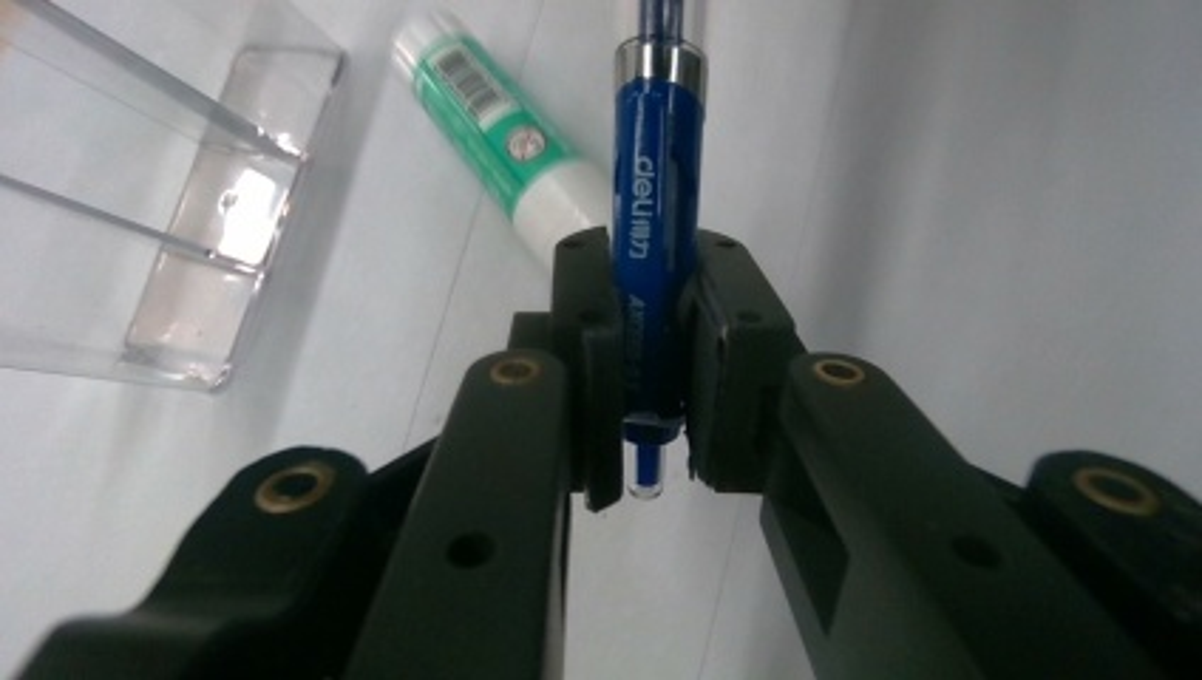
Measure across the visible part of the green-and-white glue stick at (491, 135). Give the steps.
Real size ≈ 2.2 cm
Opposite edges: (466, 156), (531, 102)
Size in the image = √((531 - 466)² + (156 - 102)²) = 85 px
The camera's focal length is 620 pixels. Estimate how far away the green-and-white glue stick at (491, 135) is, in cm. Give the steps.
Depth = focal length · real size / size in the image = 620 · 2.2 / 85 = 16.0 cm
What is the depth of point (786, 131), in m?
0.153
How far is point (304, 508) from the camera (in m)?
0.060
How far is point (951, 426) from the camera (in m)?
0.127
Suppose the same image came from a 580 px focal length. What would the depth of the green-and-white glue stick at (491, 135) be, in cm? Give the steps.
Depth = focal length · real size / size in the image = 580 · 2.2 / 85 = 15.0 cm
